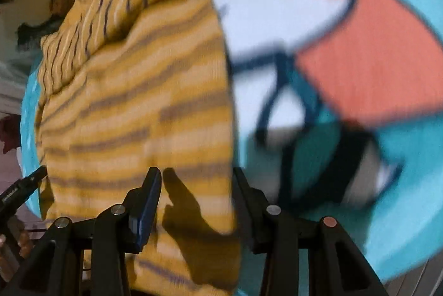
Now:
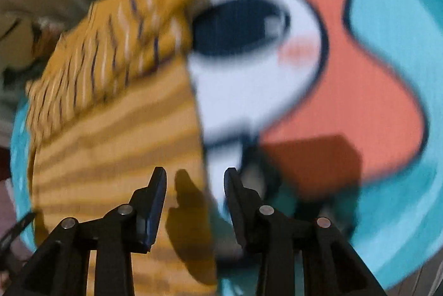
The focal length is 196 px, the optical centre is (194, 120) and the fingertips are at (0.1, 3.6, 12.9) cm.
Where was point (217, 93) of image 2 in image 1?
[247, 17]
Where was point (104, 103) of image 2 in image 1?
[117, 39]
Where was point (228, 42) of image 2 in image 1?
out of view
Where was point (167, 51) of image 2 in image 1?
out of view
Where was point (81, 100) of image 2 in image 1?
[93, 41]
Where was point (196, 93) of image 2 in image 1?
[224, 19]
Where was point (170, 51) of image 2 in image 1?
out of view
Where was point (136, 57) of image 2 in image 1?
out of view
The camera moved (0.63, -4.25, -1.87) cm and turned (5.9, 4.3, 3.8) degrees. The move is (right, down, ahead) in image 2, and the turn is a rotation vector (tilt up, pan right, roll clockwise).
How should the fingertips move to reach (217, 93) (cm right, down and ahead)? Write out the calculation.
In image 1: (247, 17)
Lens distortion: too large to triangulate
Estimated depth ≈ 15.3 cm
Right of the camera = (x − centre x) × depth / focal length = (217 − 194) × 15.3 / 196 = 1.8 cm
Down from the camera = (y − centre y) × depth / focal length = (93 − 120) × 15.3 / 196 = -2.1 cm
Offset = (right, down, depth) − fingertips = (1.8, -2.1, 15.3) − (0.1, 3.6, 12.9) = (1.7, -5.7, 2.4) cm
If I closed now, would that point be between the fingertips? no
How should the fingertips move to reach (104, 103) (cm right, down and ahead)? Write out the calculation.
In image 1: (117, 39)
Lens distortion: too large to triangulate
Estimated depth ≈ 20.2 cm
Right of the camera ≈ -10.1 cm
Down from the camera ≈ -2.0 cm
Offset = (right, down, depth) − fingertips = (-10.1, -2.0, 20.2) − (0.1, 3.6, 12.9) = (-10.2, -5.6, 7.3) cm
If I closed now, would that point be between the fingertips? no
